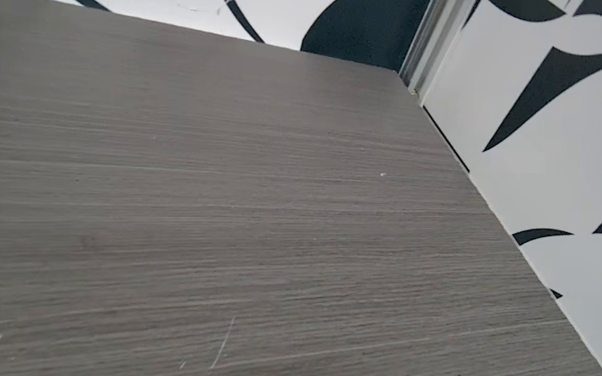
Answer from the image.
Q: How far from the camera would you say the point at 92,294 is? Use centimetres. No need to be exact. Format: JSON
A: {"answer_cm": 19}
Q: How far from the camera would you say the point at 71,149 is? Use centimetres. No need to be exact. Format: JSON
A: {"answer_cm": 26}
Q: How far from the camera would you say the point at 114,24 is? Use centimetres. No need to be exact. Format: JSON
A: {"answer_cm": 40}
Q: How far from the camera would you say the point at 192,61 is? Use centimetres. No need to be exact. Format: JSON
A: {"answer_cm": 39}
Q: How far from the camera would you say the point at 545,343 is? Use centimetres. No need to be exact. Format: JSON
A: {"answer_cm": 25}
